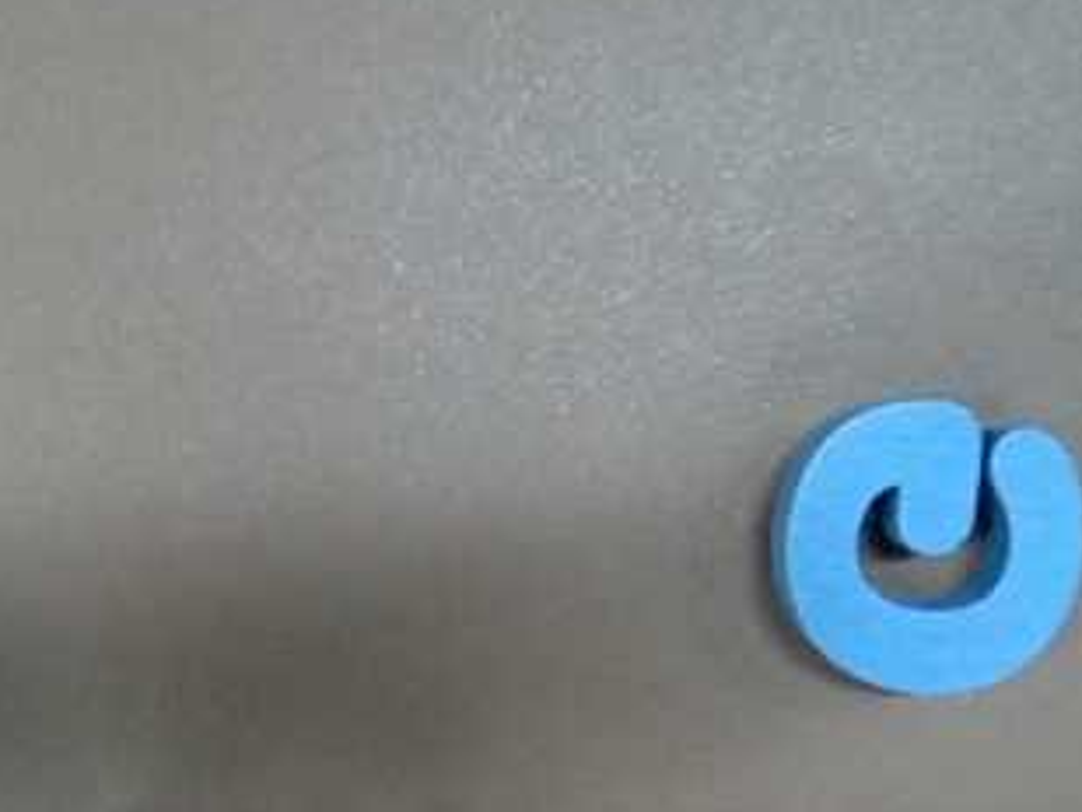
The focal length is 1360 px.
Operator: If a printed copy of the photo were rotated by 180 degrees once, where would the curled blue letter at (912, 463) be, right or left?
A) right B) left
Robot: B
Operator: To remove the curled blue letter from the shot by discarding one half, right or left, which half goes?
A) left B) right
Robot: B
